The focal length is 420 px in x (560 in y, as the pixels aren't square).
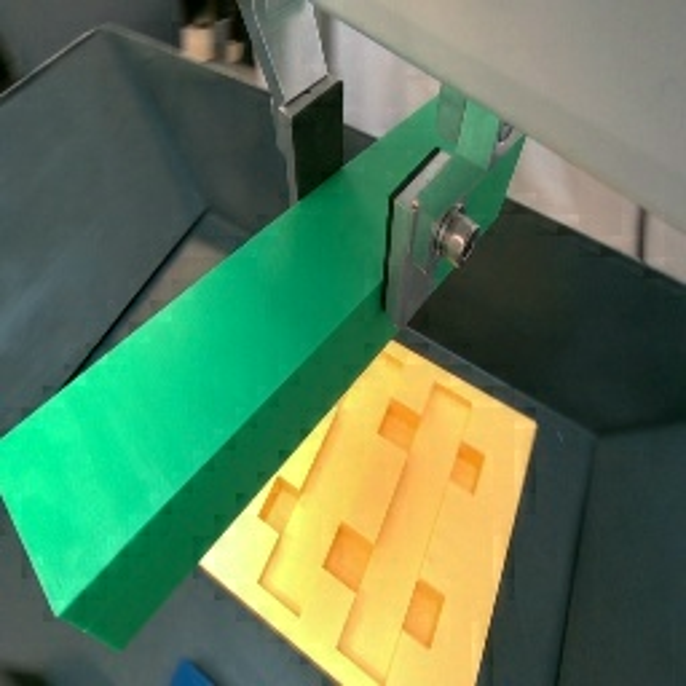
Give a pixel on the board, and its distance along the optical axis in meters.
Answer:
(320, 513), 0.366 meters

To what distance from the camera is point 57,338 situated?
46.4 cm

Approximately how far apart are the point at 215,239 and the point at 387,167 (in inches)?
17.36

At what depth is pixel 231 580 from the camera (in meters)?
0.334

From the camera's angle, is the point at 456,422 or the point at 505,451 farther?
the point at 456,422

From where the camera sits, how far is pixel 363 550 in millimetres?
363

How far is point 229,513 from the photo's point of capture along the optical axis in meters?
0.123

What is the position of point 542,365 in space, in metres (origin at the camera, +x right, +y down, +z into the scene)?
(0.214, 0.018, 0.430)

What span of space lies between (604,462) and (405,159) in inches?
14.67

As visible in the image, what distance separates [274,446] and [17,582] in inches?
15.70

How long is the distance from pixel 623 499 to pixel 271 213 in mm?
439

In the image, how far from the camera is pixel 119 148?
52.1 cm

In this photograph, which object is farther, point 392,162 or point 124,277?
point 124,277

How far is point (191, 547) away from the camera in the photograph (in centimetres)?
11.5

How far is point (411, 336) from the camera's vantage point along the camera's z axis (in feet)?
1.650

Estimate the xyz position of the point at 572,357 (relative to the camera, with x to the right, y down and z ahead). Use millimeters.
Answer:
(231, 11, 406)

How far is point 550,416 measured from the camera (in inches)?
17.89

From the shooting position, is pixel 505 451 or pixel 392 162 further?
pixel 505 451
